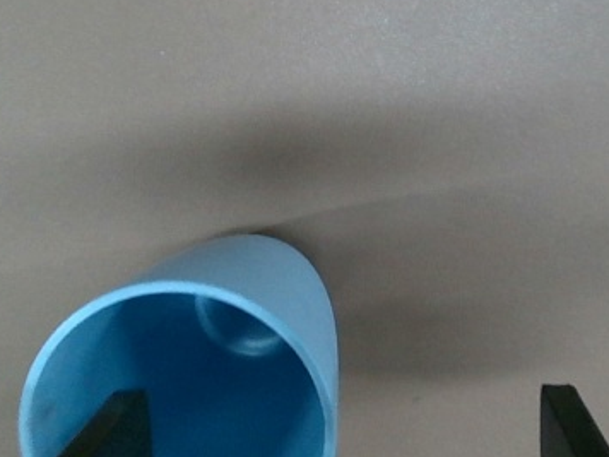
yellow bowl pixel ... not in the image
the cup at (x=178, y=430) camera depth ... 0.238 m
